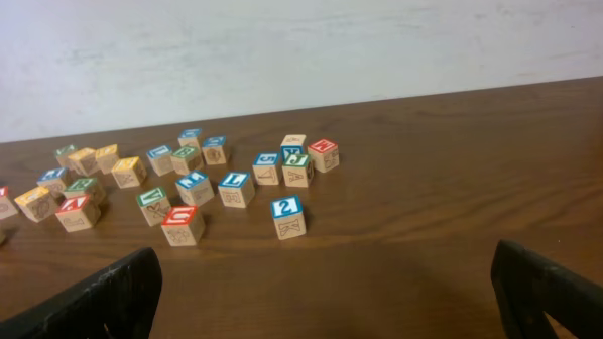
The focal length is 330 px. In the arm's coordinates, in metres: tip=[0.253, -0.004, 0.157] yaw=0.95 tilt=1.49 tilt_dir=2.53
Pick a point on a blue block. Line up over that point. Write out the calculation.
Blue block: at (288, 211)
Going straight down, the gripper lands: below the picture
Offset right in the picture ≈ -0.047 m
Offset up in the picture ≈ 0.193 m
Picture right, in the arm's axes = (cos(yaw), sin(yaw)) = (cos(0.95), sin(0.95)) = (0.582, 0.813)
Picture up, in the arm's axes = (-sin(yaw), cos(yaw)) = (-0.813, 0.582)
Move = offset right × picture right + offset up × picture up = -0.047 × (0.582, 0.813) + 0.193 × (-0.813, 0.582) = (-0.184, 0.074) m
Goal = tip + move = (0.253, -0.004) + (-0.184, 0.074) = (0.069, 0.070) m
Length of the move = √((-0.184)² + 0.074²) = 0.198 m
Already lined up (within 0.02 m)? 0.198 ≥ 0.02, so no
